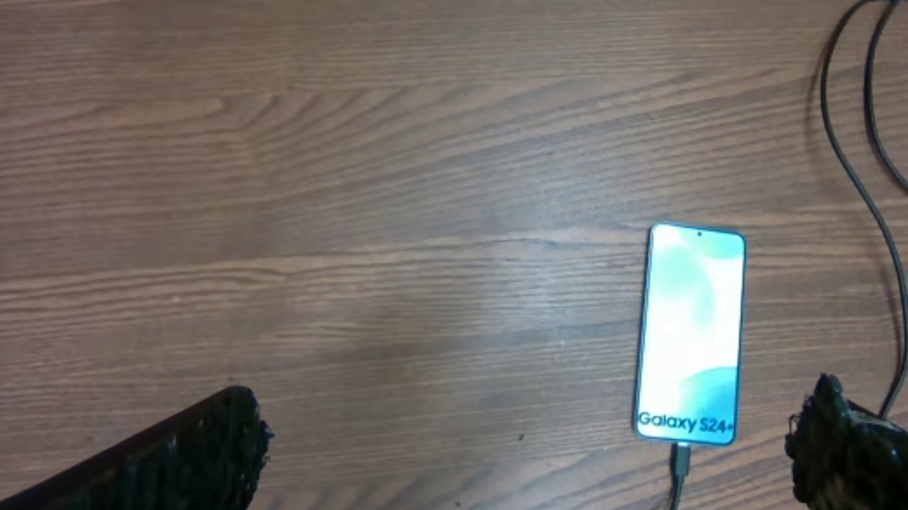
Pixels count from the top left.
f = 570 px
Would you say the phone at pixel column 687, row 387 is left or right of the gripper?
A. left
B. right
B. right
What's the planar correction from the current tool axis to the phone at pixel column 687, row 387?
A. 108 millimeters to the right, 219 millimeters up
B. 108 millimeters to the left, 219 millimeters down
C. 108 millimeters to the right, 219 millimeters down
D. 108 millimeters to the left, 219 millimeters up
C. 108 millimeters to the right, 219 millimeters down
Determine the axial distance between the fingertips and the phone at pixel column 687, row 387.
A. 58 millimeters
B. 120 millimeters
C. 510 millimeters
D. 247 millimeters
D. 247 millimeters
